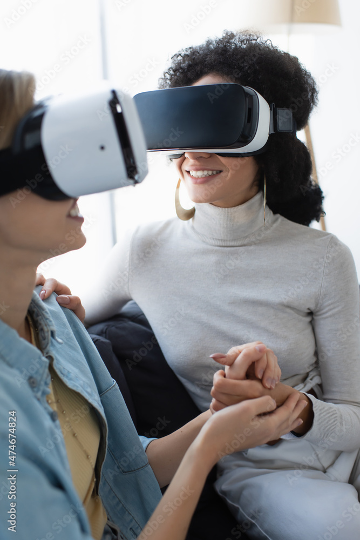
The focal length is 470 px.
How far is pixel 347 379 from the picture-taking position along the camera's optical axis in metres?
1.10

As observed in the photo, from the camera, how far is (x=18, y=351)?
61 cm

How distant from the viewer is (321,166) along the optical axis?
2.37 m

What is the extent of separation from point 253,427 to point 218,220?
53cm

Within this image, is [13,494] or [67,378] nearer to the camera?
[13,494]

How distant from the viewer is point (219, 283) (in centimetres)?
115

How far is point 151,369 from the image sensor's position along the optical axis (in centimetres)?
119

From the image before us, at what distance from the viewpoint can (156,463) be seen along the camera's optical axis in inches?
35.9

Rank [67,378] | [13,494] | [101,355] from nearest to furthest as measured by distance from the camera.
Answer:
[13,494] < [67,378] < [101,355]

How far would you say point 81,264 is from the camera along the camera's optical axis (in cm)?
247

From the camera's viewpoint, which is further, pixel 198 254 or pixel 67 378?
pixel 198 254

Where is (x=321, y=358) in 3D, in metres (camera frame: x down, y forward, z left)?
(0.21, 1.14, -0.34)

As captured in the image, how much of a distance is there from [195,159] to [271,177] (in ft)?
0.73

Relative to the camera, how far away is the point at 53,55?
6.99 feet

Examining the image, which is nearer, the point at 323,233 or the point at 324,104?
the point at 323,233

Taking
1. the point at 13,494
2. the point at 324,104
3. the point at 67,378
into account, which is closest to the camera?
the point at 13,494

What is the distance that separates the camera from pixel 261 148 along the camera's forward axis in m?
1.05

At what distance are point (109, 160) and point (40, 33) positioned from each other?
190 centimetres

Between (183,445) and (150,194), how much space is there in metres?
1.96

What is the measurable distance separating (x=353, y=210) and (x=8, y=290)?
2.07 meters

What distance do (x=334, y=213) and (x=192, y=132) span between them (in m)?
1.64

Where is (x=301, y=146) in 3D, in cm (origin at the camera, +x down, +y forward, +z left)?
(-33, 125, -32)

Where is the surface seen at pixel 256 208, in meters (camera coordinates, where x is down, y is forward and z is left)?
(-0.15, 1.18, -0.19)
